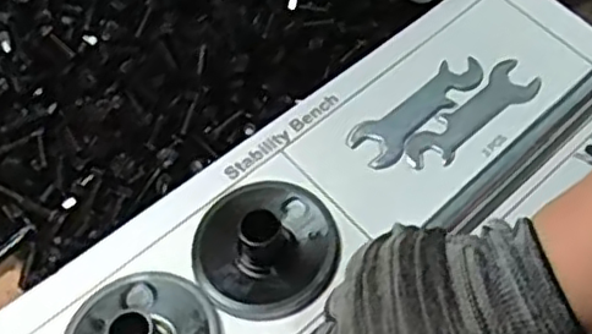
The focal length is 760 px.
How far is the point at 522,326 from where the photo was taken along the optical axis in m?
0.288

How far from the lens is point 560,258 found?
0.311 m

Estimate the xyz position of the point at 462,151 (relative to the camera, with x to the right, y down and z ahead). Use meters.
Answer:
(0.095, -0.009, 0.420)

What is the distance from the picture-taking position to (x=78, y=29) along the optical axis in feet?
1.440

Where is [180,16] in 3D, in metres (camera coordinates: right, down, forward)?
(-0.065, -0.087, 0.448)

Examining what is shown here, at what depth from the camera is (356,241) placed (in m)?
0.399

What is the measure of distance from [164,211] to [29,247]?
8.1 cm

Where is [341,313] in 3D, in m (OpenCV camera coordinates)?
(0.020, 0.059, 0.312)

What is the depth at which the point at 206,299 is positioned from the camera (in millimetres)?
390

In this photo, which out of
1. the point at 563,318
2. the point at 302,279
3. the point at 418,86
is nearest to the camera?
the point at 563,318

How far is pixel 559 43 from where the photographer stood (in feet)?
1.466

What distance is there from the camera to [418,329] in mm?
293

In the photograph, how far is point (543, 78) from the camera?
43.6 cm

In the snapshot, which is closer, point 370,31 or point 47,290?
point 47,290

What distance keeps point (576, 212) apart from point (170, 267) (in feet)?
0.664

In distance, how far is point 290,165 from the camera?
42.4 centimetres

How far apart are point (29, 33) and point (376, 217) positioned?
8.29 inches

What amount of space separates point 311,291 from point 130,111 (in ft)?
0.476

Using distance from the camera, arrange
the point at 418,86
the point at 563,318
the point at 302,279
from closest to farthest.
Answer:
the point at 563,318, the point at 302,279, the point at 418,86

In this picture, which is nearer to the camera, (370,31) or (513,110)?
(513,110)

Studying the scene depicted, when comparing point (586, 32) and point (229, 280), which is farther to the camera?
point (586, 32)

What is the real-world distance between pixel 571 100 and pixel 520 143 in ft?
0.138
